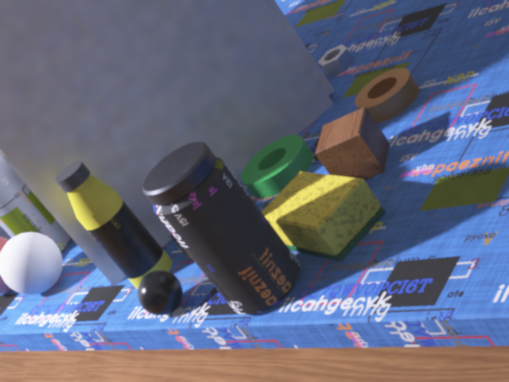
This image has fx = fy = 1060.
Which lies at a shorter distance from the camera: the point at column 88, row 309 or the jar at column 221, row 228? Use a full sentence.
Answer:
Out of the point at column 88, row 309 and the jar at column 221, row 228, closest to the camera is the jar at column 221, row 228.
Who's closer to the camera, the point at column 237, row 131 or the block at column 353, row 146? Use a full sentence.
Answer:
In the depth comparison of the point at column 237, row 131 and the block at column 353, row 146, the closer one is the block at column 353, row 146.
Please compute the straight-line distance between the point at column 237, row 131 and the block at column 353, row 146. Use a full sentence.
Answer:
distance from the point at column 237, row 131 to the block at column 353, row 146 is roughly 187 millimeters
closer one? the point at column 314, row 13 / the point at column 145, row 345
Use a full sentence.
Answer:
Comparing how far the point at column 314, row 13 and the point at column 145, row 345 are from the camera, the nearer is the point at column 145, row 345.
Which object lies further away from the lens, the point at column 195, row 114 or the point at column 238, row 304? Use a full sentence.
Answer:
Comparing the point at column 238, row 304 and the point at column 195, row 114, the more distant object is the point at column 195, row 114.
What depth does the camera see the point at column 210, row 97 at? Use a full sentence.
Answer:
From where the picture was taken, the point at column 210, row 97 is about 1039 millimeters away.
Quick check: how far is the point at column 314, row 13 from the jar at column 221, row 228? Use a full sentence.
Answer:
The point at column 314, row 13 and the jar at column 221, row 228 are 602 millimeters apart.
